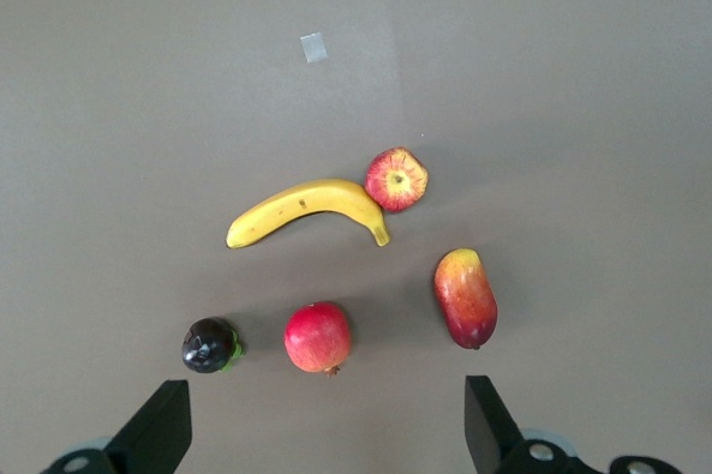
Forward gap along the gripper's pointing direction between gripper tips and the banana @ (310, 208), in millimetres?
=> 367 millimetres.
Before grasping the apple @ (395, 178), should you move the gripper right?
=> Yes.
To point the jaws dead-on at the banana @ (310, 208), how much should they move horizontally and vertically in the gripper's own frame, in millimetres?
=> 47 millimetres to the left, 34 millimetres up.
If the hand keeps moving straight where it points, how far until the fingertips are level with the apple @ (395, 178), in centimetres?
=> 34.2 centimetres.
